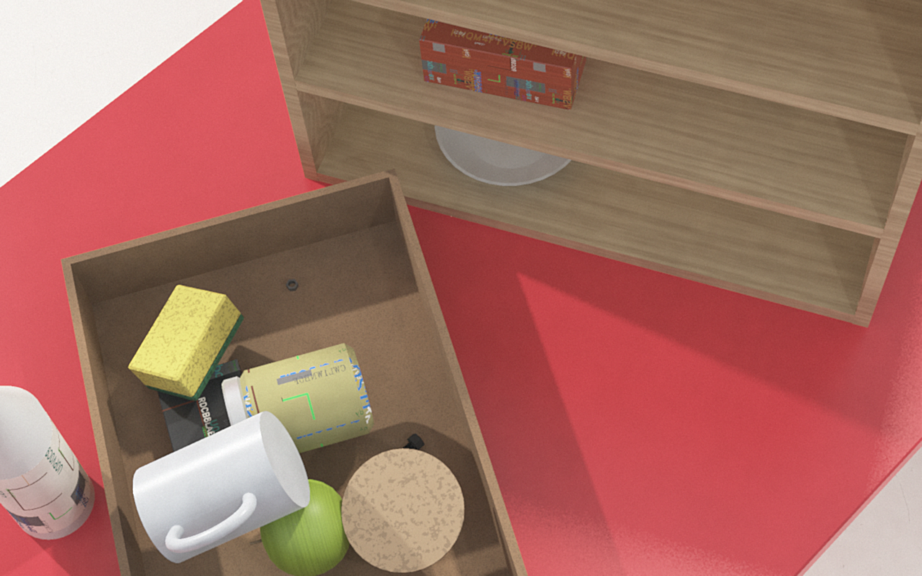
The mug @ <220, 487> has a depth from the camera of 1.18 meters.
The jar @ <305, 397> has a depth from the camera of 1.26 meters.
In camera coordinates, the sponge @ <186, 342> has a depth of 1.31 meters.
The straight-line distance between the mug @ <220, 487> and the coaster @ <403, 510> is 0.15 meters.
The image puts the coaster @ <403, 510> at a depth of 1.24 meters.
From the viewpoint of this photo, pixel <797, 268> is 1.39 meters away.
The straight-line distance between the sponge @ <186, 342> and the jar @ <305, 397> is 0.13 meters.
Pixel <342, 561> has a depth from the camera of 1.29 meters.
